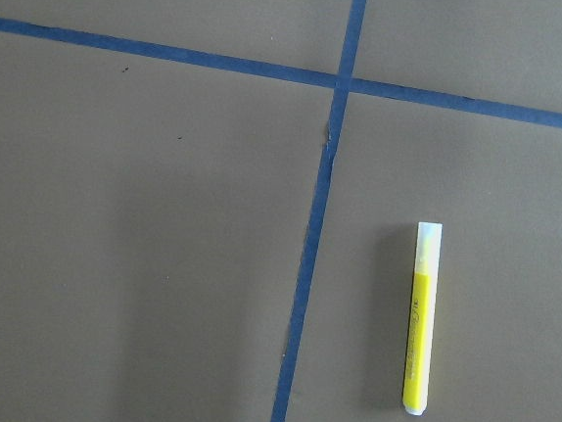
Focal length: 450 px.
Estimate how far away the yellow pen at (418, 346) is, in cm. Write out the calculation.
Physical size ≈ 13.6 cm
Endpoints: (413, 414), (429, 223)
Size in the image = √((429 - 413)² + (414 - 223)²) = 192 px
Depth = focal length · physical size / size in the image = 450 · 13.6 / 192 = 31.9 cm
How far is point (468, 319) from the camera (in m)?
0.323
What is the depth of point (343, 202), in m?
0.327
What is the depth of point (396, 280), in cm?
32.5
